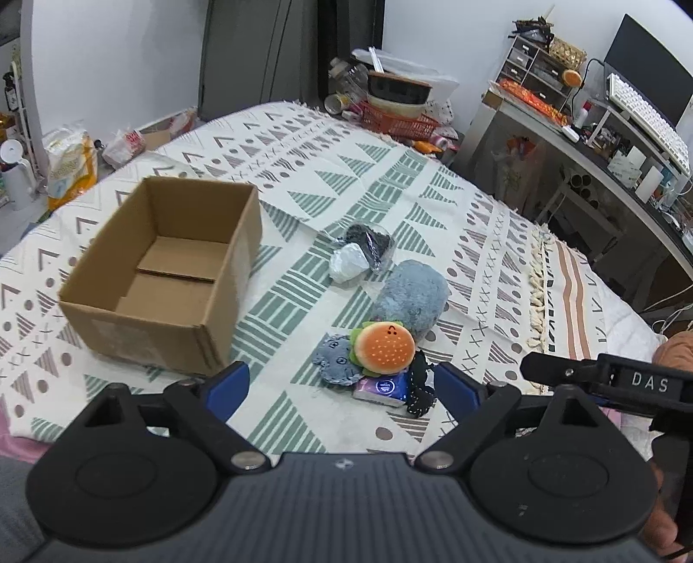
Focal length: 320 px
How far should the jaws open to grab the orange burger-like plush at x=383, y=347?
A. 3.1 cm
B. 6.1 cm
B
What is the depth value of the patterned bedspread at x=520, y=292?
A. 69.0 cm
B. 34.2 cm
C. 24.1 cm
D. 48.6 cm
D
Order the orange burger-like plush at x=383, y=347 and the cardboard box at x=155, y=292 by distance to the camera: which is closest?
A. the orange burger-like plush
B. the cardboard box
A
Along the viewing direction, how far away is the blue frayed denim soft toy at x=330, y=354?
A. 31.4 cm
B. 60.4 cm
A
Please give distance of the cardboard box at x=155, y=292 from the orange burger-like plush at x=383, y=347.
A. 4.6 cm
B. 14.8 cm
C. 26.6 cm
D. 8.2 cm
C
